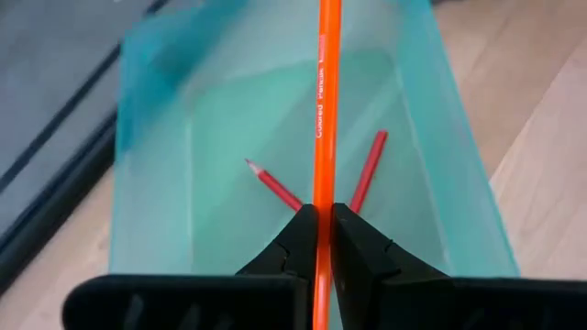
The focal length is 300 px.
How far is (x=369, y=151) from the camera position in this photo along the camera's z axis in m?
0.211

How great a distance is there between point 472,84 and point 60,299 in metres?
0.343

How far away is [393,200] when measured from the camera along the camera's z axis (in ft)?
0.649

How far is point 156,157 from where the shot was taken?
22.0 centimetres

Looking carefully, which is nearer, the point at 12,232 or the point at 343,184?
the point at 343,184

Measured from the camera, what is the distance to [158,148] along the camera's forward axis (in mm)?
225

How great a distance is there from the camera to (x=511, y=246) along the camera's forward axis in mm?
178

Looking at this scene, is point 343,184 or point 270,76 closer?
point 343,184

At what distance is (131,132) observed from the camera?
18.6 cm

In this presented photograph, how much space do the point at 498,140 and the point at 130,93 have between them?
24.5cm

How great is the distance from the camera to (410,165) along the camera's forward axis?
203mm

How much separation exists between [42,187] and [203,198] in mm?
149

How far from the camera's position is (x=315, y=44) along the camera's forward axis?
242 mm

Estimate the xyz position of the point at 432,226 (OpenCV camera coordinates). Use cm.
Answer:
(8.7, 3.7, 18.8)

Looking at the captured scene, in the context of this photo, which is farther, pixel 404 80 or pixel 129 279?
pixel 404 80

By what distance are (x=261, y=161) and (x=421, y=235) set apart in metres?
0.121

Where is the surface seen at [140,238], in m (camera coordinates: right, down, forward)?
(-0.100, 0.045, 0.189)
